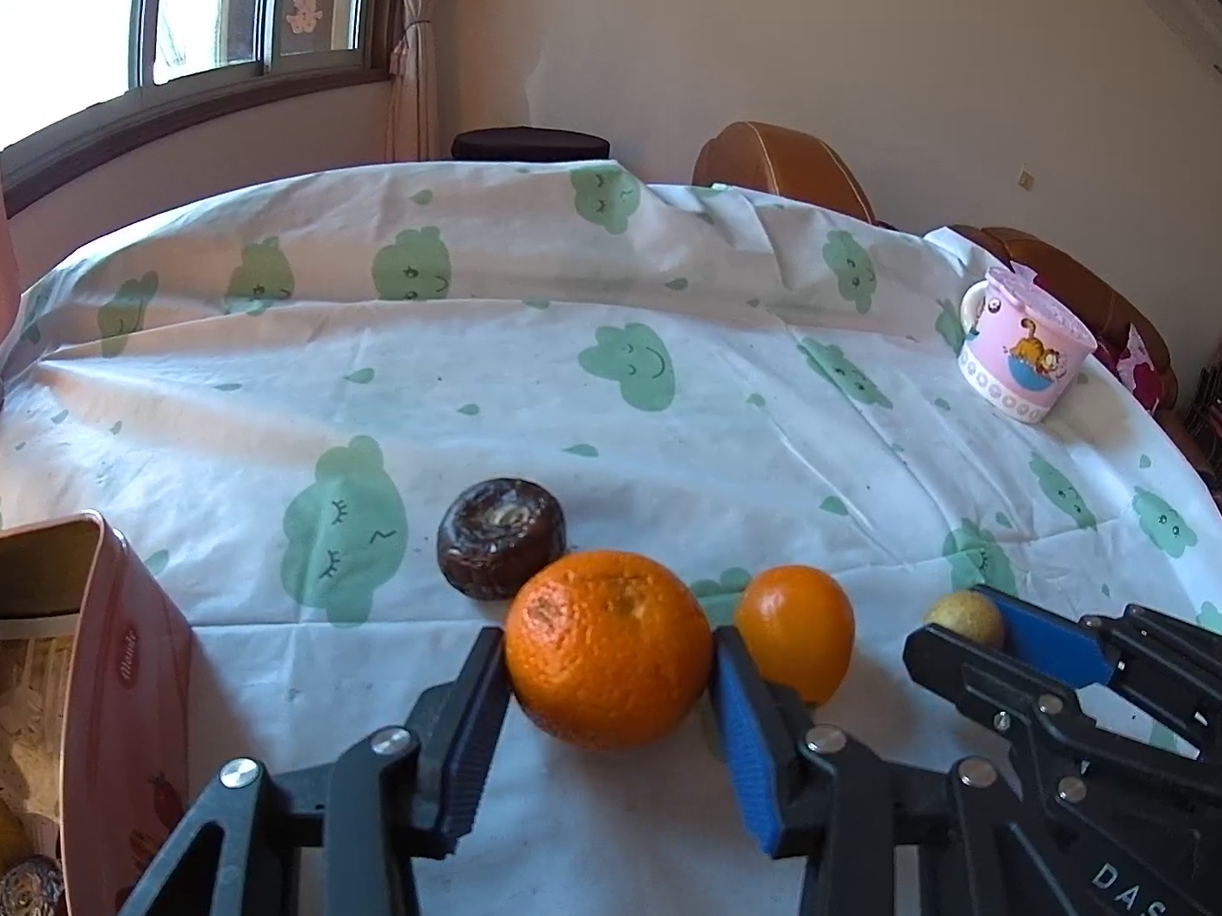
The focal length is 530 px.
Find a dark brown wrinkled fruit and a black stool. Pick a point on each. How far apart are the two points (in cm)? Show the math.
Dark brown wrinkled fruit: pixel (506, 526), depth ≈ 13.9 cm
Black stool: pixel (492, 145), depth ≈ 152.8 cm
Difference across the image ≈ 135.4 cm
Depth difference = 152.8 − 13.9 = 138.9 cm
Straight-line distance = √(difference across the image² + depth difference²) = √(135.4² + 138.9²) = 194.0 cm
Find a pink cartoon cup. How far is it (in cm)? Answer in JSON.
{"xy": [1023, 351], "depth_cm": 26.4}
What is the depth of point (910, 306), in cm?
33.4
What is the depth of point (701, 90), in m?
1.707
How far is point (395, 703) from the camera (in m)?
0.120
